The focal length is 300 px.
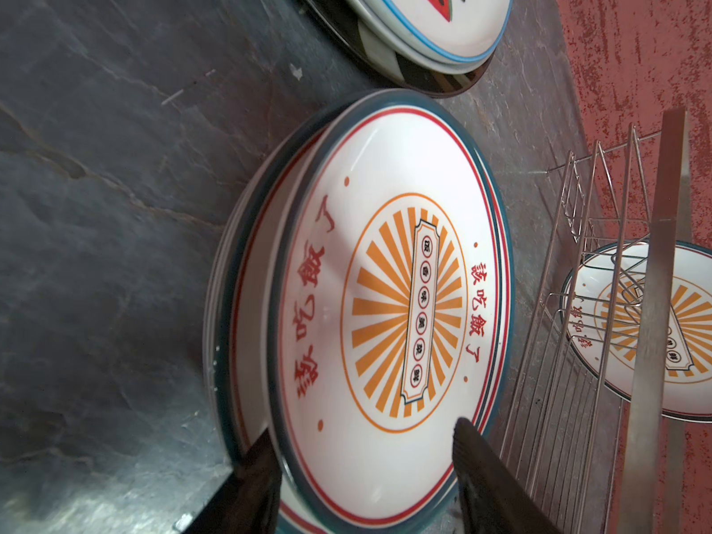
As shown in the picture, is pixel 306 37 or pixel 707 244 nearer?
pixel 306 37

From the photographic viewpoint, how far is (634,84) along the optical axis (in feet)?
1.284

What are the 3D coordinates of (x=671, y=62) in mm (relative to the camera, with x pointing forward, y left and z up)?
(357, -395, 239)

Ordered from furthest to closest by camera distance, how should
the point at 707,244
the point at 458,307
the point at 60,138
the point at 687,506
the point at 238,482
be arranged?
the point at 687,506 → the point at 707,244 → the point at 458,307 → the point at 60,138 → the point at 238,482

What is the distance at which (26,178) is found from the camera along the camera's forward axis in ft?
0.296

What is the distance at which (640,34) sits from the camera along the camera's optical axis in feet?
1.164

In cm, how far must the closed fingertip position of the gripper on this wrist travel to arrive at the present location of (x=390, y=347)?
5.8

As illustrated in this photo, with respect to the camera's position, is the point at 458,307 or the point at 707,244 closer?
the point at 458,307

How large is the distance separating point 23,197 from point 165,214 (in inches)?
1.34

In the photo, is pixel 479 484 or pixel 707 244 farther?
pixel 707 244

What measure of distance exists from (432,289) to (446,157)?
0.070 meters

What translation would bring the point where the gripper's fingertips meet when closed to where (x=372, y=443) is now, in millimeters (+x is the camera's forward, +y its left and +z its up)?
(43, -4, -25)

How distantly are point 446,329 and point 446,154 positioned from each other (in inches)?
3.75

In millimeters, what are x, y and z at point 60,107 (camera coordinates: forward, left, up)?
(94, 89, 45)

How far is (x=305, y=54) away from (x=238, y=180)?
0.069 m

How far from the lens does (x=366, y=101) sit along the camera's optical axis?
11.8 cm

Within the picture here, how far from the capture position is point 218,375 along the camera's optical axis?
0.298ft

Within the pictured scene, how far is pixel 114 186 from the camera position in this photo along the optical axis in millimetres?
102

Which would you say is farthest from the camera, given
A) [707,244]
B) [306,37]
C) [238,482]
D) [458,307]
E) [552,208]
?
[707,244]

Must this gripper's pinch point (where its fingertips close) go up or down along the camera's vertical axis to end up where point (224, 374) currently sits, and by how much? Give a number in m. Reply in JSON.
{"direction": "up", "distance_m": 0.021}

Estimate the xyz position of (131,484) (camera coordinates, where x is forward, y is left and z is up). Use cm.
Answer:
(10.7, 7.7, -7.0)

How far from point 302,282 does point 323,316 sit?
0.019 meters

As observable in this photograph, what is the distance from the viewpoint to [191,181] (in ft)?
0.380

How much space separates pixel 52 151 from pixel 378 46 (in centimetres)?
13.0

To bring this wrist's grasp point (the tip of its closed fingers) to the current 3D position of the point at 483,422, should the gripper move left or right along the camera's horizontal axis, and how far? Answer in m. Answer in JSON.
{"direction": "right", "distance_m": 0.081}

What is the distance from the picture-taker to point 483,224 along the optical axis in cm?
19.5

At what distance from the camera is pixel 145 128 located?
0.352 feet
